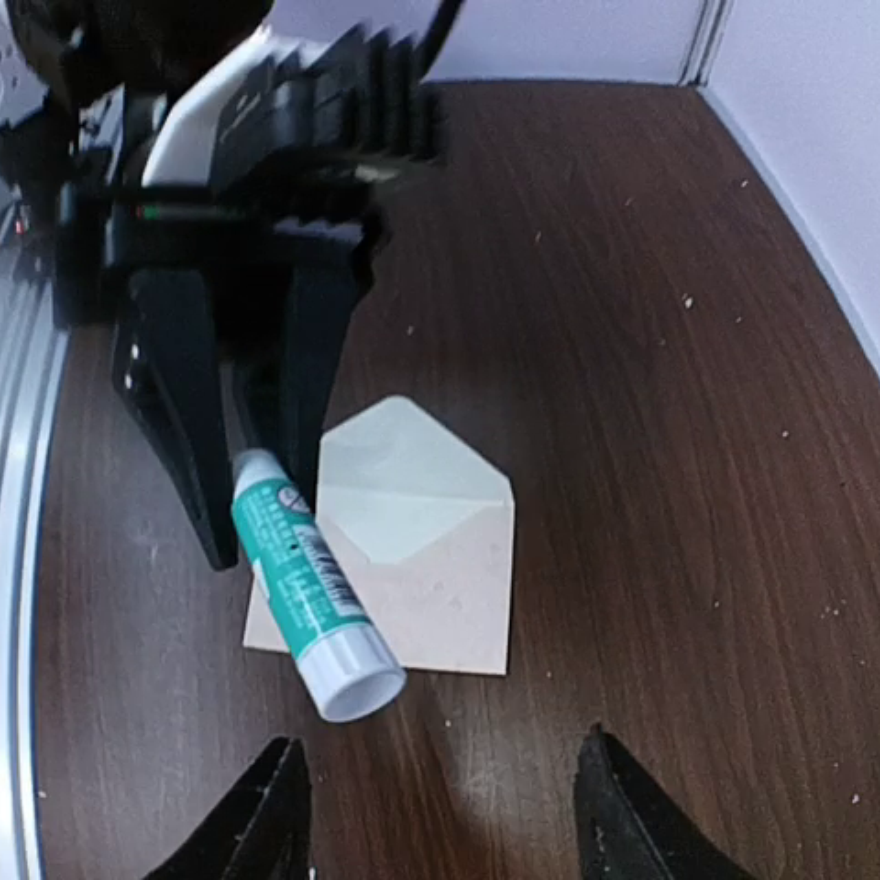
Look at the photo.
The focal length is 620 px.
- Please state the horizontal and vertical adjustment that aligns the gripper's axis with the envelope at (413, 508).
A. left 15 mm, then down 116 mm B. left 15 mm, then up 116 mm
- A.
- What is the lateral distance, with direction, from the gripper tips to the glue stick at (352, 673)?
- left 17 mm
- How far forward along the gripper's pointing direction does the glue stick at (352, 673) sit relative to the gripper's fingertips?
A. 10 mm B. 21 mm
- B.
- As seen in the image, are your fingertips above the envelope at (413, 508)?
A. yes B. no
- B.
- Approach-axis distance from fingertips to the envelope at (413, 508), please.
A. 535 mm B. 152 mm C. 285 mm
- C.
